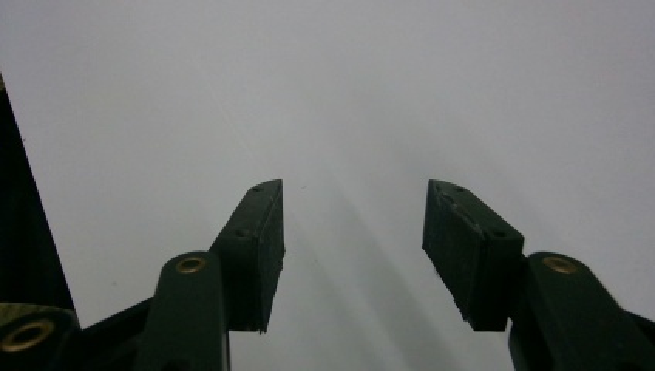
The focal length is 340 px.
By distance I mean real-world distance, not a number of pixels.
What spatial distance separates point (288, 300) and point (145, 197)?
0.345 ft

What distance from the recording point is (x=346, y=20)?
0.240 m

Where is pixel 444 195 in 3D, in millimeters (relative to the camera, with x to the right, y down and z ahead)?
(32, 3, 90)

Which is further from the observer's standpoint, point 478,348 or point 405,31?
point 405,31

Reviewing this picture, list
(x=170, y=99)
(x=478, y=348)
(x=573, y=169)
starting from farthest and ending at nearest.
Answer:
(x=170, y=99) → (x=573, y=169) → (x=478, y=348)

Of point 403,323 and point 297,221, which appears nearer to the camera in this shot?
point 403,323

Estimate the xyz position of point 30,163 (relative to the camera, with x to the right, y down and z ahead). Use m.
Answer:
(-0.188, -0.014, 0.211)

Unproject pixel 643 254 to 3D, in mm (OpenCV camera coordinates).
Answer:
(166, 36, 175)

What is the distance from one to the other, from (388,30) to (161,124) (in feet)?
0.548

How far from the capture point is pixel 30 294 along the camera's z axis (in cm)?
22.1

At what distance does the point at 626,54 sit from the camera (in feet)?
0.719

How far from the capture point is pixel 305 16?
24.4 cm

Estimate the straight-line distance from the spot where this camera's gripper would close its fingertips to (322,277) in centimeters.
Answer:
8.0

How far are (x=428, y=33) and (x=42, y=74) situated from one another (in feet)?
0.897

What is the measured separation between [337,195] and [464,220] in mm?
118

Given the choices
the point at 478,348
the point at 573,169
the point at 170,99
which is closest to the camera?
the point at 478,348

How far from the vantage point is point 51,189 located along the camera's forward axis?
0.670 feet

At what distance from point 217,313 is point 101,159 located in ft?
0.659

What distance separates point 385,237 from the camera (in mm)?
185

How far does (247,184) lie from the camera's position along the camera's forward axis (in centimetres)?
19.9

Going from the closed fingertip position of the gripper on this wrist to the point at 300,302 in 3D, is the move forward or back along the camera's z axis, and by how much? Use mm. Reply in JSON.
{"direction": "forward", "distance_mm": 63}

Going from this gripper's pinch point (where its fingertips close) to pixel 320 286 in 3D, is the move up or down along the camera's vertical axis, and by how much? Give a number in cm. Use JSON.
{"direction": "down", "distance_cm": 4.7}

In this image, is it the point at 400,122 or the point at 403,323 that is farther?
the point at 400,122

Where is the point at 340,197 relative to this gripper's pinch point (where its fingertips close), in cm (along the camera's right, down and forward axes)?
(-0.1, 0.0, 8.2)

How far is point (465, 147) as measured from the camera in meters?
0.201

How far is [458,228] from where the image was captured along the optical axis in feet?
0.268

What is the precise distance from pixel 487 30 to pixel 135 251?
26.6 cm
